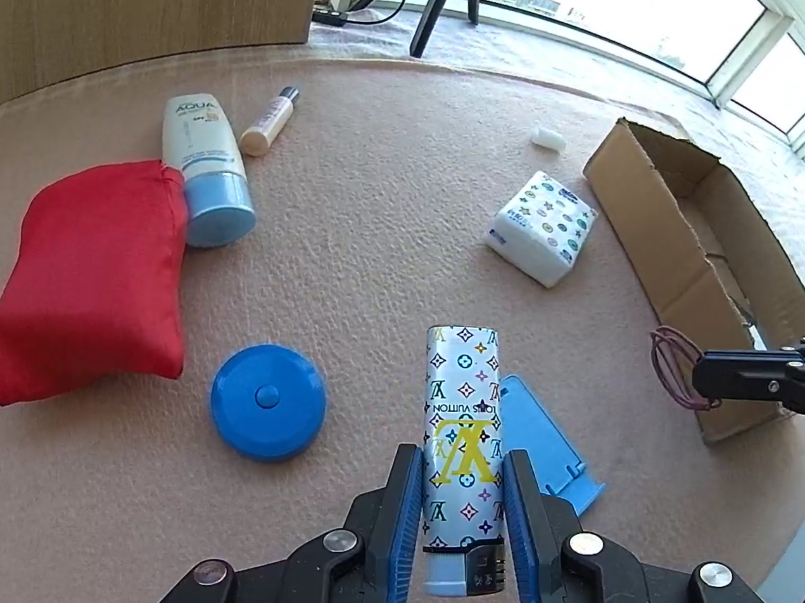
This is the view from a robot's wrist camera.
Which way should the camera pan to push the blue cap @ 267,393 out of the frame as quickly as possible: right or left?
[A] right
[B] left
[A]
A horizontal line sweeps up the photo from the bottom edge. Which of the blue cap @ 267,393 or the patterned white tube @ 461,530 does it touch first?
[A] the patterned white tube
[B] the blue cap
[A]
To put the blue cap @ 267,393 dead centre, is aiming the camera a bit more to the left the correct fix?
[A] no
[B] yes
[B]
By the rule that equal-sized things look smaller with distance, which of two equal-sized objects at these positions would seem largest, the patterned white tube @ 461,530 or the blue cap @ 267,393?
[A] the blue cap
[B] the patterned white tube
[B]
